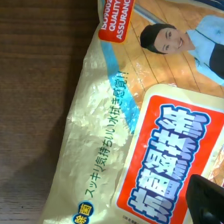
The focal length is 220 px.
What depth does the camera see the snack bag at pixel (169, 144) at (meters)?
0.143 meters
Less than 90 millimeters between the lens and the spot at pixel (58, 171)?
no
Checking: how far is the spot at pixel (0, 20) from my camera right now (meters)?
0.142 meters
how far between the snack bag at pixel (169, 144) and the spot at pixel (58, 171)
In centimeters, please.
8.4 centimeters
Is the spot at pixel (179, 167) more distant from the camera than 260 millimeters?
no
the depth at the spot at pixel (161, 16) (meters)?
0.125 meters
